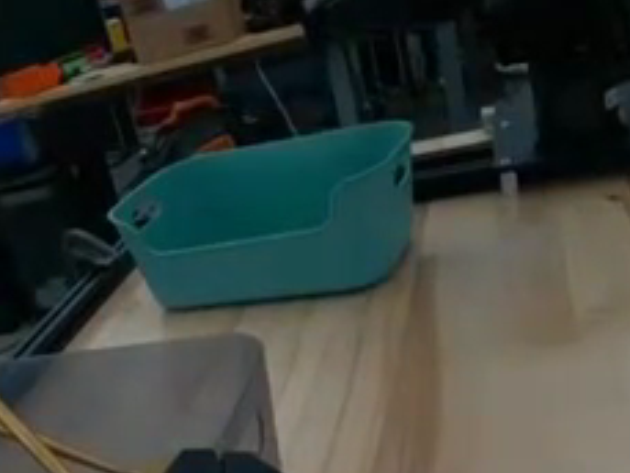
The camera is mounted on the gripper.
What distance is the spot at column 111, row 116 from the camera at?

The spot at column 111, row 116 appears at a camera distance of 128.3 inches.

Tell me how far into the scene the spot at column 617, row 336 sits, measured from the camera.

In camera coordinates, the spot at column 617, row 336 has a depth of 18.8 inches.

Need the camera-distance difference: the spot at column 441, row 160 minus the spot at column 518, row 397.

The spot at column 441, row 160 sits deeper in the scene than the spot at column 518, row 397, by 13.6 inches.

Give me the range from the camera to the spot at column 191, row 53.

Measured from the camera, the spot at column 191, row 53 is 107.6 inches away.

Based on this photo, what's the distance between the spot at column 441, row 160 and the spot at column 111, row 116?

The real-world distance between the spot at column 441, row 160 and the spot at column 111, row 116 is approximately 104.0 inches.

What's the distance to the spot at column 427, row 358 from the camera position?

The distance between the lens and the spot at column 427, row 358 is 19.6 inches.

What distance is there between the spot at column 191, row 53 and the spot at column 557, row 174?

The straight-line distance between the spot at column 191, row 53 and the spot at column 557, row 174 is 84.4 inches.

